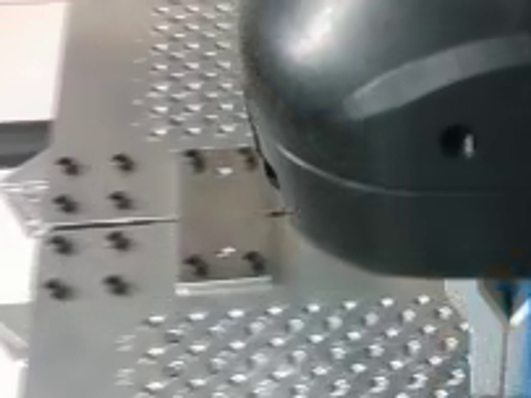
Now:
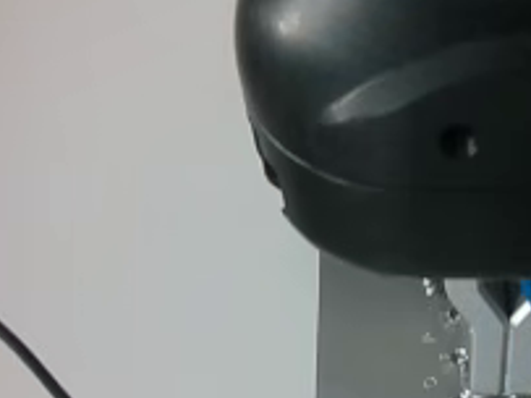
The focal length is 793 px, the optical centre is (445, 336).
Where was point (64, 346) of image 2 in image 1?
out of view
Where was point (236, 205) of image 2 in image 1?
out of view
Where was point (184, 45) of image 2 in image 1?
out of view
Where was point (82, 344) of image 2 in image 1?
out of view
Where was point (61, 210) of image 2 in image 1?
out of view
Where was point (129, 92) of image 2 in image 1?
out of view
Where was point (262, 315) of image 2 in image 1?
out of view
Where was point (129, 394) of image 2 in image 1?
out of view
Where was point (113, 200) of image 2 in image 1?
out of view
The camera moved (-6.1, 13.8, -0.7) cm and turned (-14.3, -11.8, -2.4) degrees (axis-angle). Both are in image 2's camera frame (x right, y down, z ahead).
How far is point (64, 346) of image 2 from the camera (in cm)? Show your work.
Same point in image 1: out of view, so can't triangulate
Estimated depth ≈ 37.7 cm
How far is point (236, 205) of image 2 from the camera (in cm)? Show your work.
Same point in image 1: out of view, so can't triangulate
Estimated depth ≈ 39.5 cm
